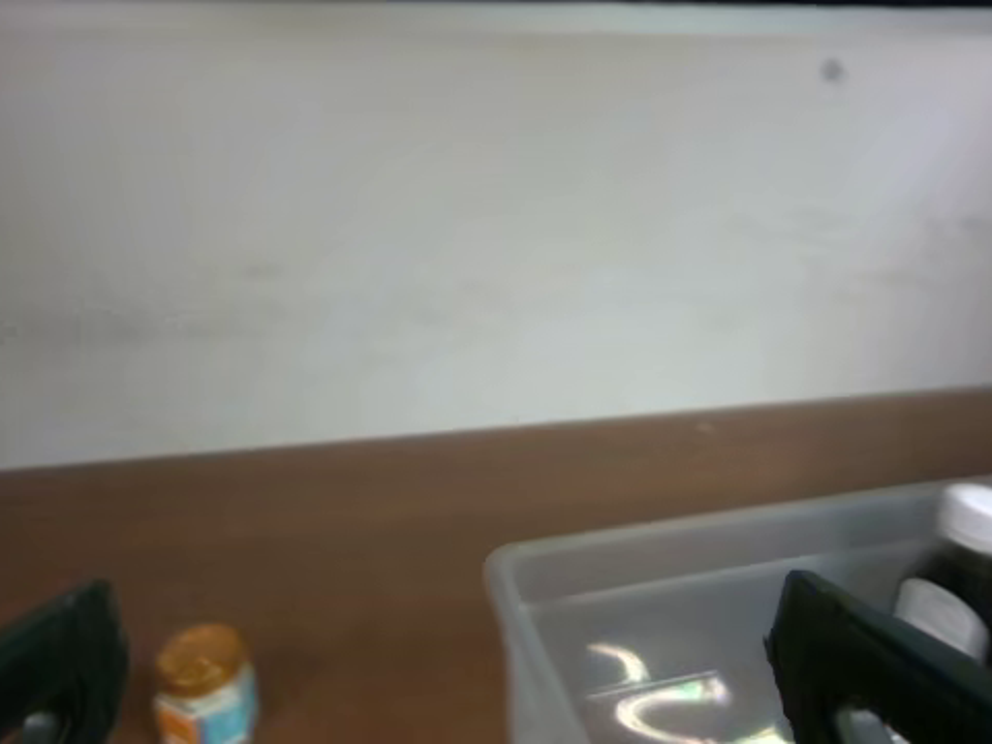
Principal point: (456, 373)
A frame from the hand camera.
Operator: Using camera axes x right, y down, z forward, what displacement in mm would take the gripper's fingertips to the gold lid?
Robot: (-123, 105, 230)
